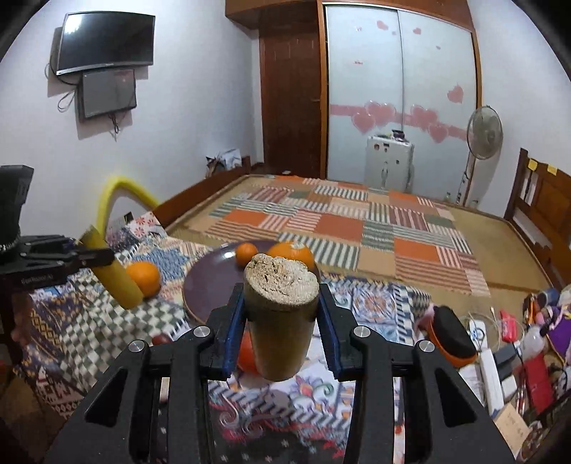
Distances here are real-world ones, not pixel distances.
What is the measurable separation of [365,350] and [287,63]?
9.697 feet

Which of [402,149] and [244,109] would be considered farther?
[244,109]

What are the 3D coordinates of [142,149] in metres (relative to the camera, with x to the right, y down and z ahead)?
(-0.933, -0.597, 1.216)

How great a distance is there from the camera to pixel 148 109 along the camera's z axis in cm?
115.0

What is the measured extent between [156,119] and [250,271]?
5.519 ft

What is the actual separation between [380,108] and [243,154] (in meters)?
1.66

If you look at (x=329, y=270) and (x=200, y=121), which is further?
(x=200, y=121)

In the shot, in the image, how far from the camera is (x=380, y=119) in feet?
5.34

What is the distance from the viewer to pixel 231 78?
1930mm

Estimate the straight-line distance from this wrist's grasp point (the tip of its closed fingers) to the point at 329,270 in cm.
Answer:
52.0

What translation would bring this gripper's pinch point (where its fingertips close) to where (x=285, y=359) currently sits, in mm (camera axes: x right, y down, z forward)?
(3, 32, -20)

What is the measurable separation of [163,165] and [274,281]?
1.70m

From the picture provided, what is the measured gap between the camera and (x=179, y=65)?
1246 millimetres

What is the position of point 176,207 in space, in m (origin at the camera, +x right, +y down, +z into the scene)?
(-0.450, -0.130, 0.894)

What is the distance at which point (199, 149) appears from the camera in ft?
5.88

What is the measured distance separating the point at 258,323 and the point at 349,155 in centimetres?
209.9

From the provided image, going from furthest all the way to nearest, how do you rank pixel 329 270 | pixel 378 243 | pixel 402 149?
1. pixel 402 149
2. pixel 378 243
3. pixel 329 270

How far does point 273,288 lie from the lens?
94mm

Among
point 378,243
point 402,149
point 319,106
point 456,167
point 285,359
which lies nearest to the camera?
point 285,359

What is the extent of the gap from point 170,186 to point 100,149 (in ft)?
2.30

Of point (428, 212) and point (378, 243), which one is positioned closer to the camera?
point (378, 243)

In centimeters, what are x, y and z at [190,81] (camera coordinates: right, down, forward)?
(-75.1, -132.2, 142.5)

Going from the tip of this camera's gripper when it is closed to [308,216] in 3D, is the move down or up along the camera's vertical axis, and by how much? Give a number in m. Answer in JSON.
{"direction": "up", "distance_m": 0.121}

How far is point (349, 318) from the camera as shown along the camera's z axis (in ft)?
0.28

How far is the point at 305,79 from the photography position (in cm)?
213.1

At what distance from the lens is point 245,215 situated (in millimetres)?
940

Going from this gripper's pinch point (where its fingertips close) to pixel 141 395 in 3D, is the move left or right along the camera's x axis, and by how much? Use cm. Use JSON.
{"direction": "left", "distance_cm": 4.4}
